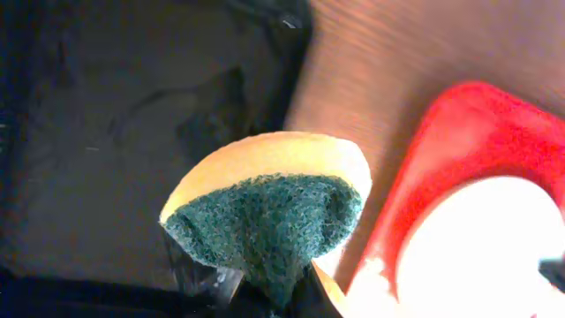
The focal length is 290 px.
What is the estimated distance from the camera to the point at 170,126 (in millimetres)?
210

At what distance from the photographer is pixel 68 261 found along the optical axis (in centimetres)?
21.6

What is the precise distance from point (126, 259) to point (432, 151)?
277 millimetres

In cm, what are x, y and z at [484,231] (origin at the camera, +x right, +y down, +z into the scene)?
(20.7, 7.4, 29.3)

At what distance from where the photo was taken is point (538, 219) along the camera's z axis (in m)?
0.30

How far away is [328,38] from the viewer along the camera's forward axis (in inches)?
8.73

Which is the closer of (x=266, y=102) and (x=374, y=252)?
(x=266, y=102)

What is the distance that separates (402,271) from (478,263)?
9.3cm

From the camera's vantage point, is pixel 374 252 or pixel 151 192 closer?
pixel 151 192

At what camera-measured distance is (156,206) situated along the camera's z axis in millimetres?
221

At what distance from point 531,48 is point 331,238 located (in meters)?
0.31

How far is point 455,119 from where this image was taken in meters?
0.26

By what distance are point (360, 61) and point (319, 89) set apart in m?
0.04

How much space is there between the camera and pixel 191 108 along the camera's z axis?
0.689ft

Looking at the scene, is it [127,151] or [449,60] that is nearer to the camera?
[127,151]

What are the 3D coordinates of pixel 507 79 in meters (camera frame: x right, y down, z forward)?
(0.207, -0.074, 0.263)

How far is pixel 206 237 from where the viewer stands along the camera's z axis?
0.08 metres

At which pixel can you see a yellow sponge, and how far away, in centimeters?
[268,208], 7.3 centimeters
